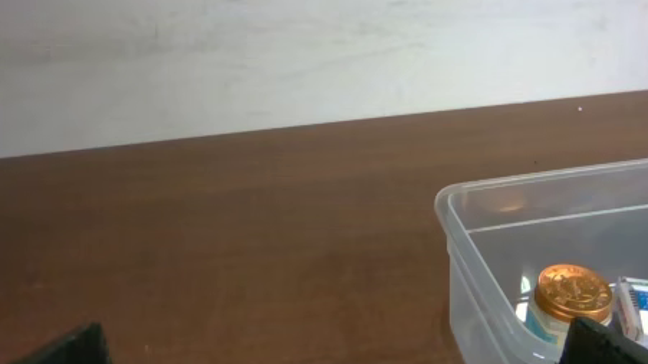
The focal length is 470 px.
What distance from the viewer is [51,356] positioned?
0.259 feet

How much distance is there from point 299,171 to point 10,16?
0.376m

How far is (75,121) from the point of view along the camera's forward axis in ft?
1.975

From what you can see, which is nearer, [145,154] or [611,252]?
[611,252]

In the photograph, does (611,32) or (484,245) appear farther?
(611,32)

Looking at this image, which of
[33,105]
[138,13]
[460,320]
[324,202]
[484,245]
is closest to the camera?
[460,320]

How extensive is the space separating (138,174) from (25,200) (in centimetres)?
11.9

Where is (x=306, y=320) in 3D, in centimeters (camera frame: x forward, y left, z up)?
(33.1, 1.2, -9.7)

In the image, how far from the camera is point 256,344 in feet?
1.036

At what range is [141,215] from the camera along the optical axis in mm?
471

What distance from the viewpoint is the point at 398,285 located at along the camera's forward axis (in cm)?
35.3

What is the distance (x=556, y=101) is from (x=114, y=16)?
57.9cm

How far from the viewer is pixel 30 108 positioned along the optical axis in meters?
0.590

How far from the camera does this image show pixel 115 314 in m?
0.354

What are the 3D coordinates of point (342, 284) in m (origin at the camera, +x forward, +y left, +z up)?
(0.360, -0.015, -0.078)

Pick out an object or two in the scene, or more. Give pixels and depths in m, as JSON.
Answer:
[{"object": "jar", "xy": [571, 295], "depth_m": 0.254}, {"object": "container", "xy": [483, 202], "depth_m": 0.283}]

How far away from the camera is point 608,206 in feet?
0.963

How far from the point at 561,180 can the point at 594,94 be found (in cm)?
44.3
